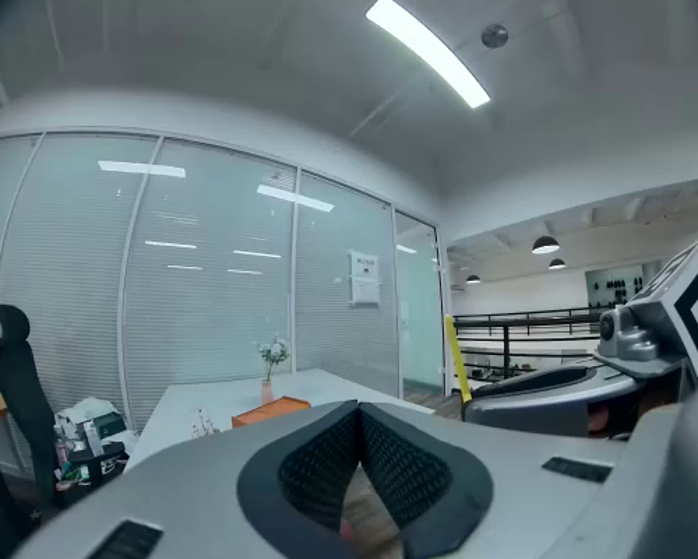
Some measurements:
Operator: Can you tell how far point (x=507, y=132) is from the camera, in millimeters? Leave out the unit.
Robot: 2153
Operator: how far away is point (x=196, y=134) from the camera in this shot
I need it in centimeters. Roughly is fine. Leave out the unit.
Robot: 127
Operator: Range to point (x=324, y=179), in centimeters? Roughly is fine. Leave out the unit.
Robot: 187
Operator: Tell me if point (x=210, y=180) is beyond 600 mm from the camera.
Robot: Yes
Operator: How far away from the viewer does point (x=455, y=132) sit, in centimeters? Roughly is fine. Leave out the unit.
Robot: 256
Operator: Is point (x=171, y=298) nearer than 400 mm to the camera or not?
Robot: No
